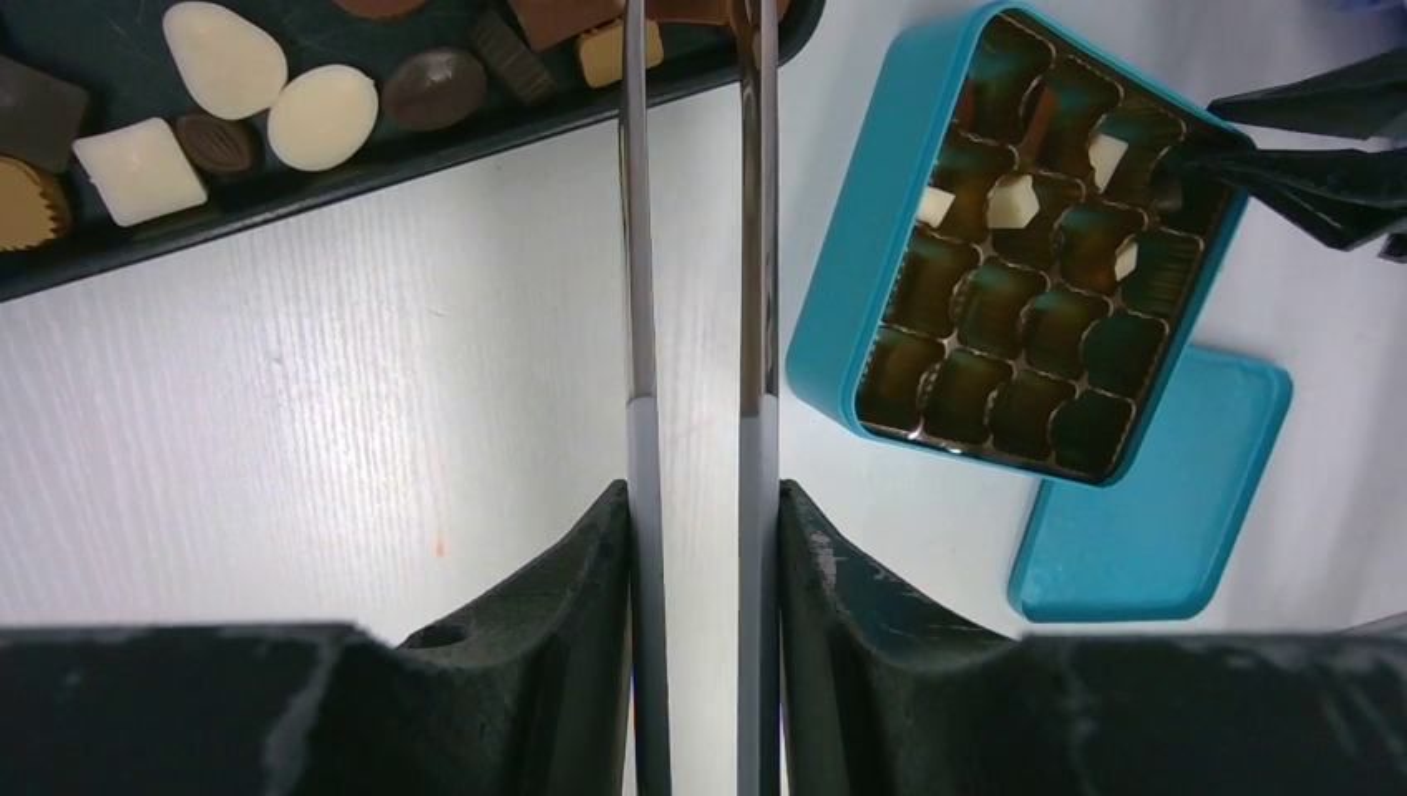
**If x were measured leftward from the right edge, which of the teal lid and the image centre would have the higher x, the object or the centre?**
the centre

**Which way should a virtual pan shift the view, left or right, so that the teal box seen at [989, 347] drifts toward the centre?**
right

